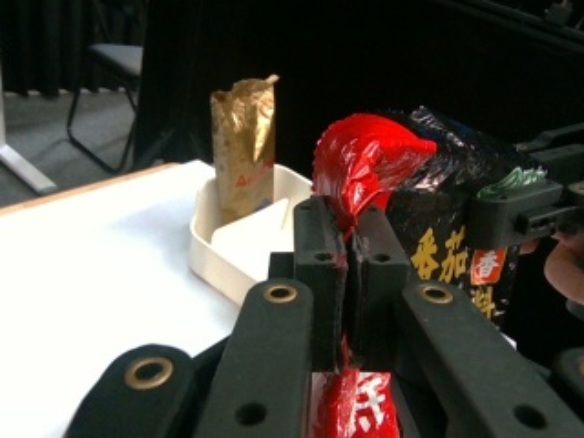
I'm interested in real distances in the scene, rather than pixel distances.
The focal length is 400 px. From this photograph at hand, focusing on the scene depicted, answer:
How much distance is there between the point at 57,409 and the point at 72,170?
161.0 cm

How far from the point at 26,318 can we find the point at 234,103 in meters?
0.244

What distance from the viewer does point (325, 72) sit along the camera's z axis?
102.0 cm

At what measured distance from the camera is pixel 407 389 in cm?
7.1

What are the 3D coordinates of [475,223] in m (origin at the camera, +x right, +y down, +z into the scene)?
(0.074, 0.002, 0.158)

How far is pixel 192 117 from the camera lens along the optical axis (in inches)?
51.77

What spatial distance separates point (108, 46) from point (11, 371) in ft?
5.723

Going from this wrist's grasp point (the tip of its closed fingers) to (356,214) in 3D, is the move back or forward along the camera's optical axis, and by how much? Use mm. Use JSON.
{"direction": "back", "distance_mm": 20}

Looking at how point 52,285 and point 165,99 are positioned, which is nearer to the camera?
point 52,285

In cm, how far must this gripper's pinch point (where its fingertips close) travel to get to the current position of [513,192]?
9.1

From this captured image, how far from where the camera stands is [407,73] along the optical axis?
907 millimetres

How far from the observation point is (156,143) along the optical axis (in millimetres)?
1395

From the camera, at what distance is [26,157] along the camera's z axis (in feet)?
5.320

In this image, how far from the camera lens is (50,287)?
338mm

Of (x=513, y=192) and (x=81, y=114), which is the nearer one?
(x=513, y=192)

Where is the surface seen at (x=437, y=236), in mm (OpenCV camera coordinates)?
(57, 7, 154)

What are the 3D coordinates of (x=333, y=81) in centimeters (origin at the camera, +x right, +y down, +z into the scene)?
(10.6, -35.4, 101.5)

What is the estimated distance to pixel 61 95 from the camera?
222.7cm

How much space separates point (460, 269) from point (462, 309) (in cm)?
10.9

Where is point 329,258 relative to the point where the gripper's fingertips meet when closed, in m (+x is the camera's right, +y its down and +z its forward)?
(-0.004, 0.000, -0.034)

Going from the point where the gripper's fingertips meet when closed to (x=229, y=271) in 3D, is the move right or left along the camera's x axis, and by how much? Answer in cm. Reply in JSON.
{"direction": "left", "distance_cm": 6.8}

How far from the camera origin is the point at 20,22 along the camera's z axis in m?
1.958

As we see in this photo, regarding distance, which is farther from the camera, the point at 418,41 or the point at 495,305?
the point at 418,41

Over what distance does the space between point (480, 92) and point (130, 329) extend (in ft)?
2.693

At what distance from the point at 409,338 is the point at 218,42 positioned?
51.13 inches

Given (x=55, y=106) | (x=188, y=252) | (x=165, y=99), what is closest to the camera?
(x=188, y=252)

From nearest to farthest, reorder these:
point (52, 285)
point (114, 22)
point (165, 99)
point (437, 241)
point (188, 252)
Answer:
point (437, 241) < point (52, 285) < point (188, 252) < point (165, 99) < point (114, 22)
